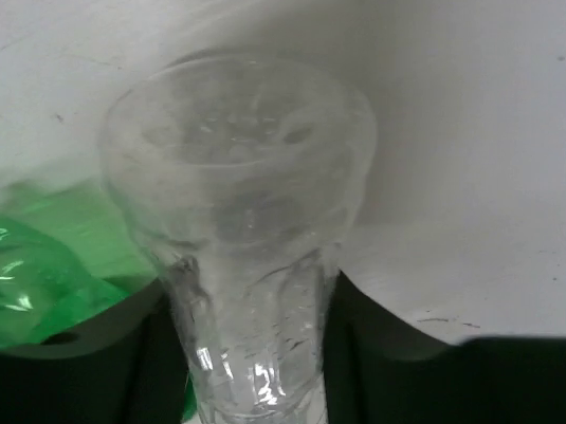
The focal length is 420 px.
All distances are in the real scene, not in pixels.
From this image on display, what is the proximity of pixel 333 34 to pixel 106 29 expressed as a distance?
0.200 ft

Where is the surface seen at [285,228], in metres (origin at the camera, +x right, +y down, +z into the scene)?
(0.001, 0.005, 0.131)

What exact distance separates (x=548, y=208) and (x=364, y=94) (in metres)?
0.092

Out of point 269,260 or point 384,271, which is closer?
point 269,260

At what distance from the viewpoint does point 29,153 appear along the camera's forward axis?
135 mm

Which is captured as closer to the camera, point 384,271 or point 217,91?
point 217,91

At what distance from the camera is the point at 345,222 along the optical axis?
159 millimetres

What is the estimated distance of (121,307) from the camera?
94mm

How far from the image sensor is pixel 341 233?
0.162m

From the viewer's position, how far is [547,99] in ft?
0.417

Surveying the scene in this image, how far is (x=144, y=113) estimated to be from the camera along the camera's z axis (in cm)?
12.1

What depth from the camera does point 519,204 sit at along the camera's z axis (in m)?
0.157

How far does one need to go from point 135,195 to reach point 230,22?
0.202 feet

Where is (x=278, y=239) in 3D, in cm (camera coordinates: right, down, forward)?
(-0.1, 0.9, 12.8)

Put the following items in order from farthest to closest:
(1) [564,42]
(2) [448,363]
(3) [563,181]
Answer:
(3) [563,181] > (1) [564,42] > (2) [448,363]

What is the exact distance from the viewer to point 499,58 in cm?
11.8

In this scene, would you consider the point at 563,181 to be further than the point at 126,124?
Yes

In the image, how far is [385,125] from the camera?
0.132 m

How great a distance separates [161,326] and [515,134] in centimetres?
12.3

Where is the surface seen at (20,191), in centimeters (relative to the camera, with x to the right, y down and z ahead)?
(-9.4, -0.7, 14.6)

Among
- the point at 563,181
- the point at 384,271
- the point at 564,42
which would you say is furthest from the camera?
the point at 384,271

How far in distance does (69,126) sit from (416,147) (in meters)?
0.112

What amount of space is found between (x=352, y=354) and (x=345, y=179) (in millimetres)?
72
